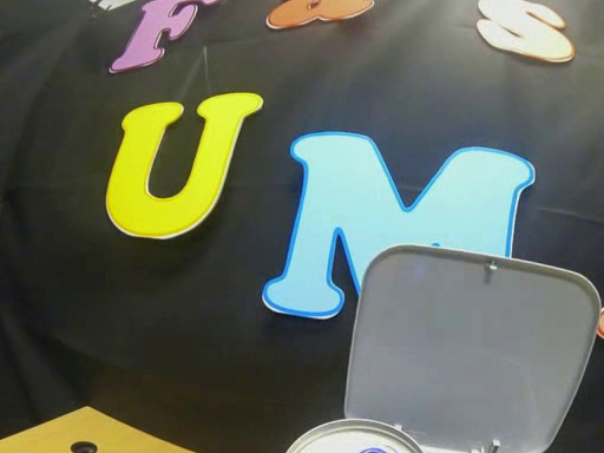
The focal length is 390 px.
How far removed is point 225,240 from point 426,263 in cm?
36.1

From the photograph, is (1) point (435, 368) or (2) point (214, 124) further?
(2) point (214, 124)

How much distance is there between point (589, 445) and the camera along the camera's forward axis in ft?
1.175

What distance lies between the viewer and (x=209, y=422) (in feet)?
1.742

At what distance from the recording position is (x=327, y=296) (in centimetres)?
47.2

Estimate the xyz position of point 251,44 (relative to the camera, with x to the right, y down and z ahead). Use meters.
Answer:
(-0.107, -0.407, 0.645)

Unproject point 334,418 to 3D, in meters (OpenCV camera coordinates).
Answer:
(0.041, 0.307, 0.464)

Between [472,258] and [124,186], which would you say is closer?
[472,258]

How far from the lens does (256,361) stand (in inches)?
20.15

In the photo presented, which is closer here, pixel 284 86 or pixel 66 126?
pixel 284 86

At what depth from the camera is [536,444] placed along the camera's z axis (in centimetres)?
21.3

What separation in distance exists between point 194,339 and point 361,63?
0.568m

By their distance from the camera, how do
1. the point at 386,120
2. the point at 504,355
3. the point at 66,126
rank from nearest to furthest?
1. the point at 504,355
2. the point at 386,120
3. the point at 66,126

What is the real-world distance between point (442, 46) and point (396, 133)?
0.723ft

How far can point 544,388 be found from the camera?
0.216 meters

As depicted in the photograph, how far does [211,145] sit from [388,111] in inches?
10.94

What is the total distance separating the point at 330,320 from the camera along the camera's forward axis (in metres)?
0.478

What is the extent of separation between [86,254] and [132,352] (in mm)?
231

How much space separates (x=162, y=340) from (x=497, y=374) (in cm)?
52.1

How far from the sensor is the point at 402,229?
1.518 feet

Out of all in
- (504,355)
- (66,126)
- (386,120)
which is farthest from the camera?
(66,126)

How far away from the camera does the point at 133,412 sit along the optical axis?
1.917ft

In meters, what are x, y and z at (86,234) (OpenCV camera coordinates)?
(-0.418, -0.009, 0.645)
